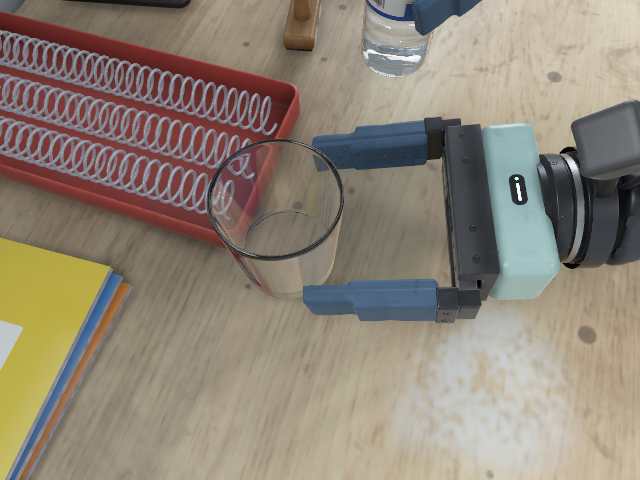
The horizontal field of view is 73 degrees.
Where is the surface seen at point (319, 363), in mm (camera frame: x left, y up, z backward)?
(0, -85, -302)

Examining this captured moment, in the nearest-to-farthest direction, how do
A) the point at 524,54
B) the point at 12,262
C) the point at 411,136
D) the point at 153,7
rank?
the point at 411,136 < the point at 12,262 < the point at 524,54 < the point at 153,7

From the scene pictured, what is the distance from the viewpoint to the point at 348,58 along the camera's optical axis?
1.374 feet

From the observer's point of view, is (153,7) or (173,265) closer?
(173,265)

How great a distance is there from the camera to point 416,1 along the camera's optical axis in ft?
1.011

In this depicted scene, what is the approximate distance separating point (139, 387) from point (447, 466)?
209mm

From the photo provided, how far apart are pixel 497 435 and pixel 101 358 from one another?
27.2cm

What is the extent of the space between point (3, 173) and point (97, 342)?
0.165 meters

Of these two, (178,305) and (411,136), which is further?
(178,305)

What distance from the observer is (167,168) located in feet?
1.205

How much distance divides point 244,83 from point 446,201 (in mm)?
213

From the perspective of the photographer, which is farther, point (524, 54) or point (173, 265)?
point (524, 54)

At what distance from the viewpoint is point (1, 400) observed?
0.283 m

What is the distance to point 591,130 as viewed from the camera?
0.550 feet

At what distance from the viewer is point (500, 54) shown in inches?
16.43

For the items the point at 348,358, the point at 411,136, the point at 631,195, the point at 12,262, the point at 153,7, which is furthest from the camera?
the point at 153,7

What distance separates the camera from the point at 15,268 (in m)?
0.321

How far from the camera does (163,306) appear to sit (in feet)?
1.052

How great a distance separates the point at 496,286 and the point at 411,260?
96mm

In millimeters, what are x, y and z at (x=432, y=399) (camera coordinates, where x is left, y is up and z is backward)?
(-75, -106, -290)

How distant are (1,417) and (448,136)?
0.330 m

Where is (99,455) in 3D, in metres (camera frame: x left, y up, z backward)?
(0.142, -0.139, -0.281)

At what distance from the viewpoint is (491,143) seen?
9.87 inches
